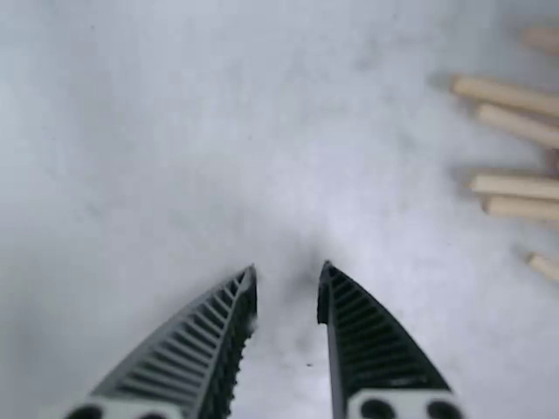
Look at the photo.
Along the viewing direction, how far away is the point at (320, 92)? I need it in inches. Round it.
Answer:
5
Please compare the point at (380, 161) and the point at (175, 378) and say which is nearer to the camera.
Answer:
point at (175, 378)
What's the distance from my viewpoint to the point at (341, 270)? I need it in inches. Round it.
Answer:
6
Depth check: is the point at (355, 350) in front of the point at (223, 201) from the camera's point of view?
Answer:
Yes.
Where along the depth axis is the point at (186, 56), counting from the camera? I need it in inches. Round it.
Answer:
6
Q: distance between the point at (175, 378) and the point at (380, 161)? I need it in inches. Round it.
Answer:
4
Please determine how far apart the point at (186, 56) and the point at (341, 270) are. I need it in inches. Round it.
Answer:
4
